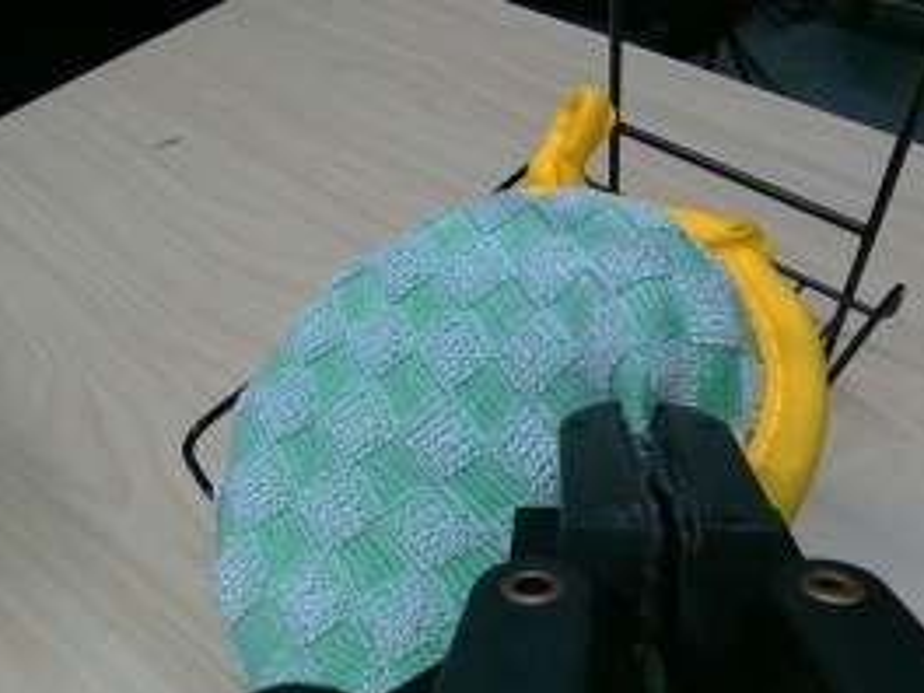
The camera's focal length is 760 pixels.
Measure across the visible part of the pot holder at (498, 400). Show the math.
True size ≈ 11.9 cm
Opposite edges: (219, 507), (771, 266)
Size in the image = sqrt((771 - 219)^2 + (507 - 266)^2) = 602 px
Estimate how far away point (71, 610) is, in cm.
25.9
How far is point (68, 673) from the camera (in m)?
0.246
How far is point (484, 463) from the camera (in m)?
0.118
